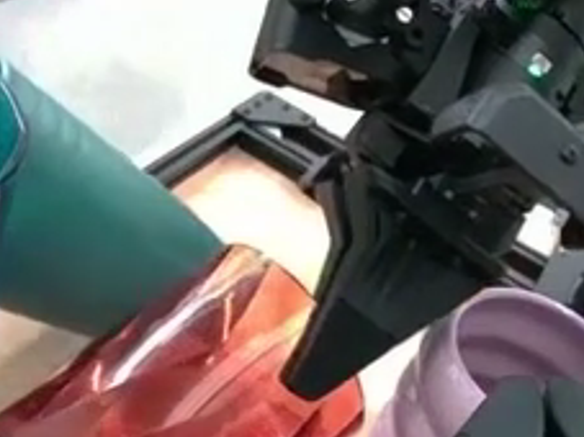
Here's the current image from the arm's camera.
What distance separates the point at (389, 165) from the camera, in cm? 30.0
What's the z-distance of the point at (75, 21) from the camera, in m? 2.543
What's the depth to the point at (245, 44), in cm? 272.5
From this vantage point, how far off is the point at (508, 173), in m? 0.272
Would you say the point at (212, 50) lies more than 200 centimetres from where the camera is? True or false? true
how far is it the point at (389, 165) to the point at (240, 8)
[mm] 2685
